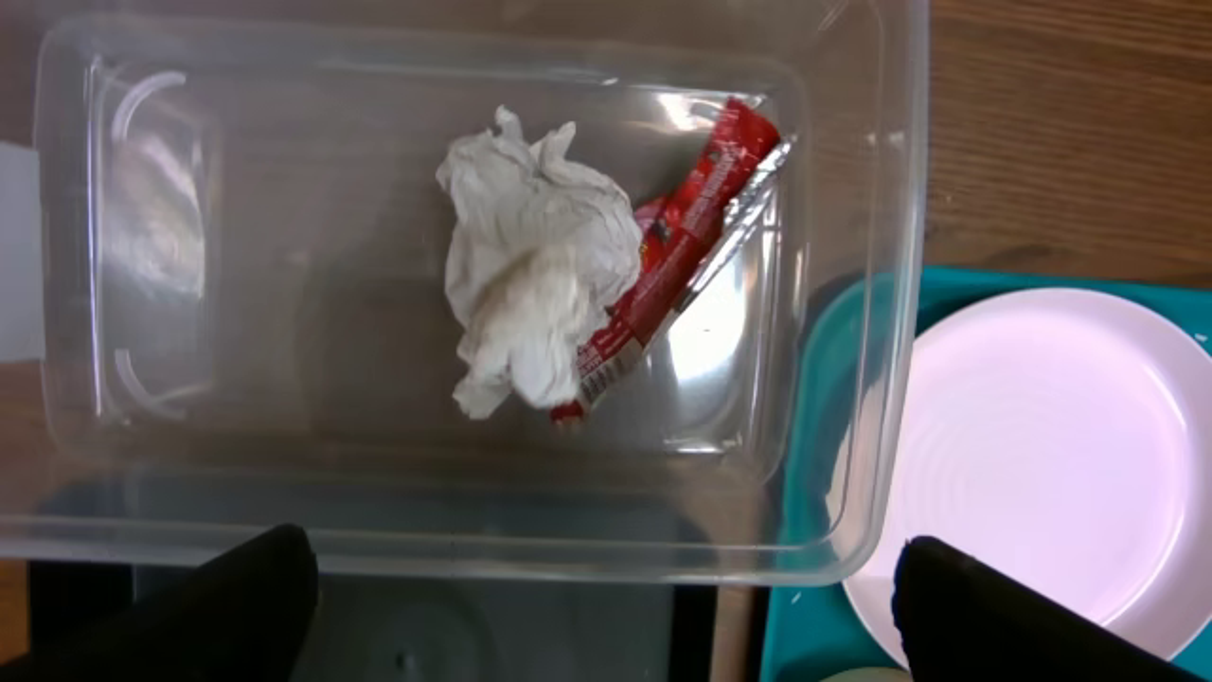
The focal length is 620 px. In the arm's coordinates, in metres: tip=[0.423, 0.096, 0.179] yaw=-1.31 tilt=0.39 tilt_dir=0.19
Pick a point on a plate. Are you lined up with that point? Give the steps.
Plate: at (1053, 470)
Spot straight below the gripper: (594, 400)
Offset right in the image ~ 0.212 m
Offset up in the image ~ -0.036 m
Image right, in the arm's axes = (cos(yaw), sin(yaw)) = (cos(-1.31), sin(-1.31)) = (0.258, -0.966)
Image up, in the arm's axes = (-sin(yaw), cos(yaw)) = (0.966, 0.258)
Move = offset right * image right + offset up * image up = 0.212 * (0.258, -0.966) + (-0.036) * (0.966, 0.258) = (0.020, -0.214) m
Target = tip + move = (0.423, 0.096) + (0.020, -0.214) = (0.443, -0.118) m
Distance to move = sqrt(0.020**2 + (-0.214)**2) = 0.215 m
Lined up (within 0.02 m)? 0.215 >= 0.02, so no
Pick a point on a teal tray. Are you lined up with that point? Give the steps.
Teal tray: at (819, 645)
Spot straight below the gripper: (594, 400)
Offset right in the image ~ 0.107 m
Offset up in the image ~ -0.121 m
Image right, in the arm's axes = (cos(yaw), sin(yaw)) = (cos(-1.31), sin(-1.31)) = (0.258, -0.966)
Image up, in the arm's axes = (-sin(yaw), cos(yaw)) = (0.966, 0.258)
Move = offset right * image right + offset up * image up = 0.107 * (0.258, -0.966) + (-0.121) * (0.966, 0.258) = (-0.089, -0.135) m
Target = tip + move = (0.423, 0.096) + (-0.089, -0.135) = (0.334, -0.039) m
Distance to move = sqrt((-0.089)**2 + (-0.135)**2) = 0.162 m
Lined up (within 0.02 m)? 0.162 >= 0.02, so no
